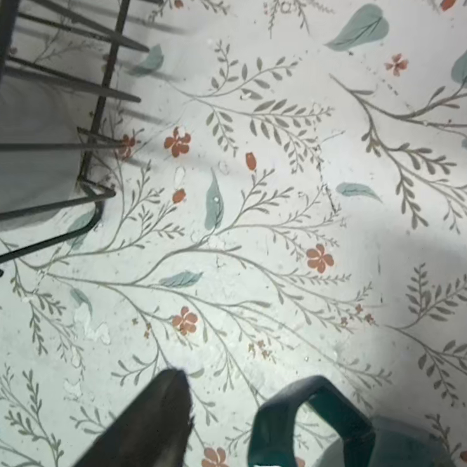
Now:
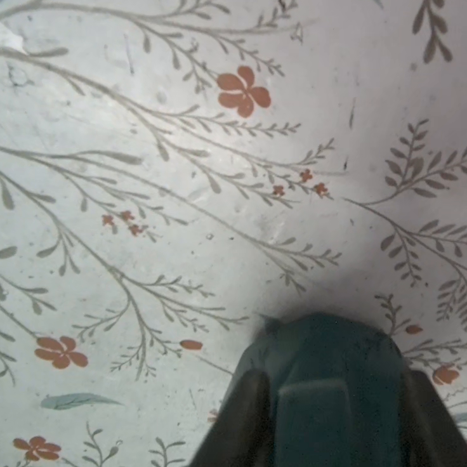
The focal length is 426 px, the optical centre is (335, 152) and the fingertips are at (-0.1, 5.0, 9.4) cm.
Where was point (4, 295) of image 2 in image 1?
[193, 407]
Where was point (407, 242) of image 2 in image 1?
[436, 360]
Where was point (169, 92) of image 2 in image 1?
[284, 262]
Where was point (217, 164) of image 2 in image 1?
[308, 304]
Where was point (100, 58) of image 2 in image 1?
[254, 248]
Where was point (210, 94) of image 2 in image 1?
[303, 261]
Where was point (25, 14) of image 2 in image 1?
[226, 232]
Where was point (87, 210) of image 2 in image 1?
[241, 340]
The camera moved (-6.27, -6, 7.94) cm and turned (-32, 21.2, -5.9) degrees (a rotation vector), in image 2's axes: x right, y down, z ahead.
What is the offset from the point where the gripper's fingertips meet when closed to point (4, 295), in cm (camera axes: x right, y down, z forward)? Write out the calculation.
In image 1: (193, 407)
Lens distortion: small, but non-square pixels can throw off triangulation
Estimated depth: about 14.6 cm
Right of the camera: about -11.4 cm
Down from the camera: about 4.6 cm
Offset = (right, down, depth) - fingertips = (-11.4, 4.6, 14.6) - (-0.1, 5.0, 9.4) = (-11.3, -0.4, 5.2) cm
Between the fingers? no
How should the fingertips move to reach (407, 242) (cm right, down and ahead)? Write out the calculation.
In image 1: (436, 360)
Lens distortion: small
With the camera's turn undone = (436, 360) rotated by (32, -21.2, 5.9) degrees = (263, 105)
Parallax in x = 263 - 407 = -144 px
Pixels from centre = 263 - 335 = -72 px
Depth = (focal length * move right - pixels from centre * move ahead) / parallax = (426 * (-6.27) - (-72) * 7.94) / (-144) = (-2671.02 - (-571.68)) / (-144) = -2099.34 / (-144) = 14.6 cm
Right of the camera: about 2.5 cm
Down from the camera: about 2.9 cm
Offset = (right, down, depth) - fingertips = (2.5, 2.9, 14.6) - (-0.1, 5.0, 9.4) = (2.6, -2.1, 5.2) cm
Between the fingers? no
